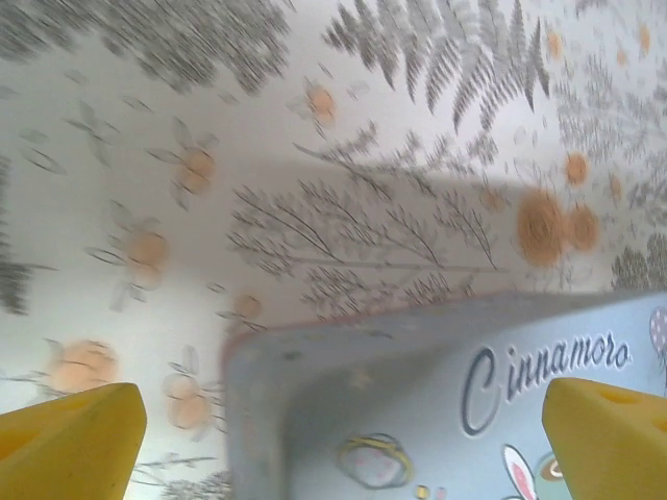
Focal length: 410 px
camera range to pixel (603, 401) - 8 cm.
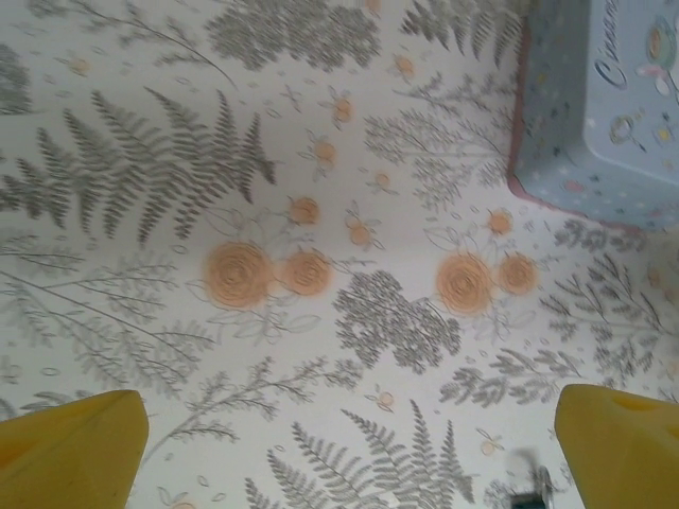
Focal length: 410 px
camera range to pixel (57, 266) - 22 cm.
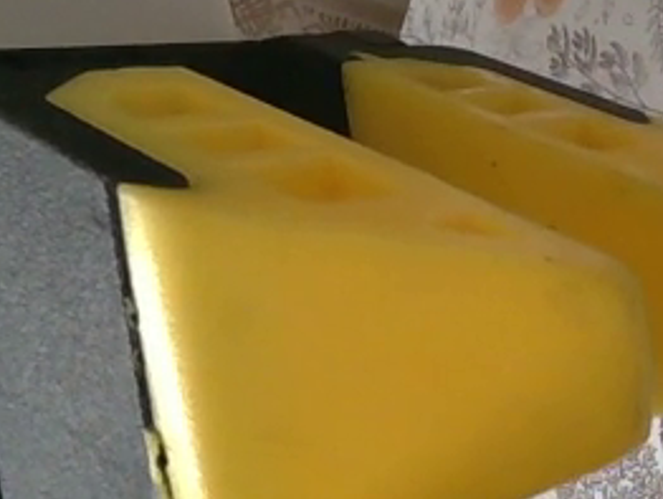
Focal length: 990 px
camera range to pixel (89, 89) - 10 cm.
